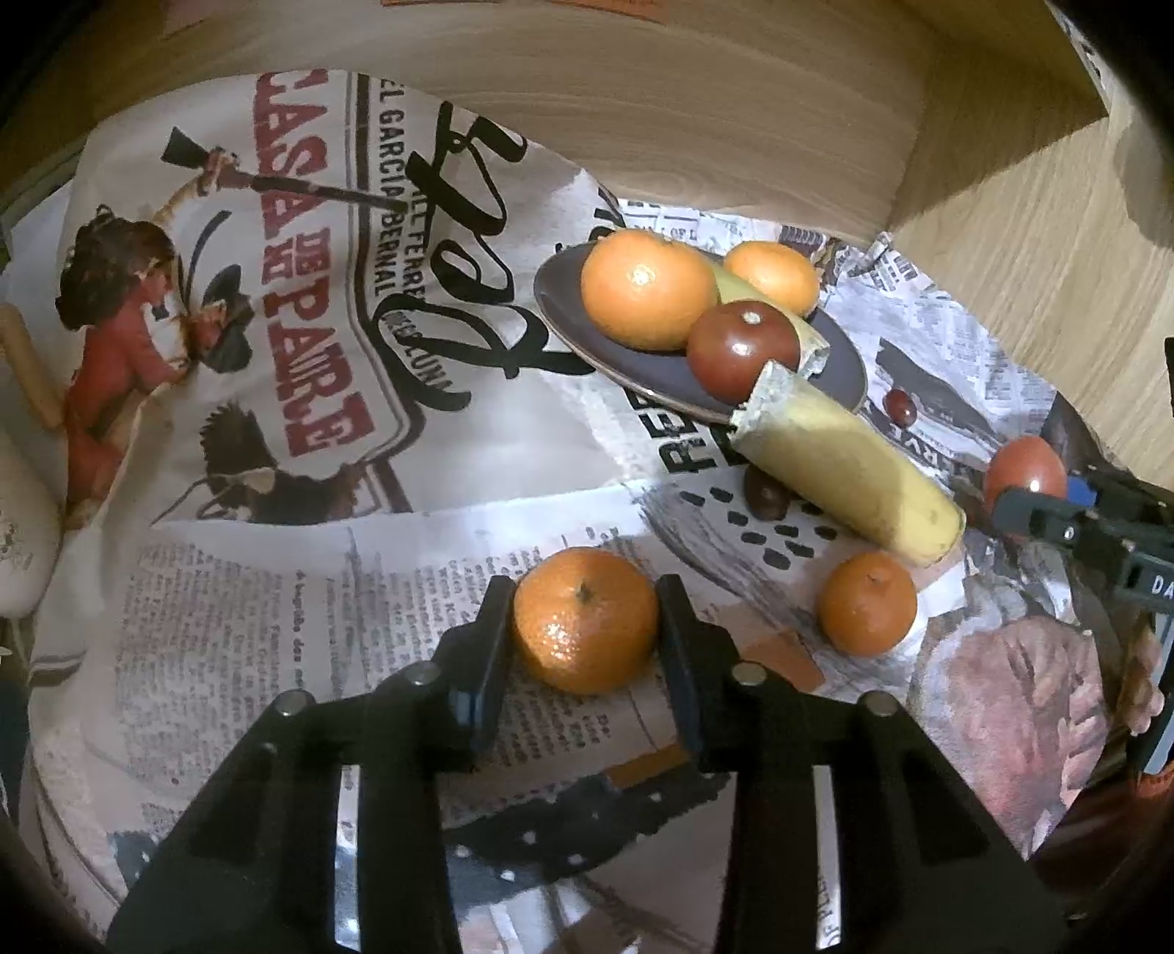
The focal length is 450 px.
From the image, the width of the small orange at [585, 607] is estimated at 0.03 m.
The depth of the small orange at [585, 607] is 0.10 m.
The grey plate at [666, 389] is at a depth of 0.19 m.
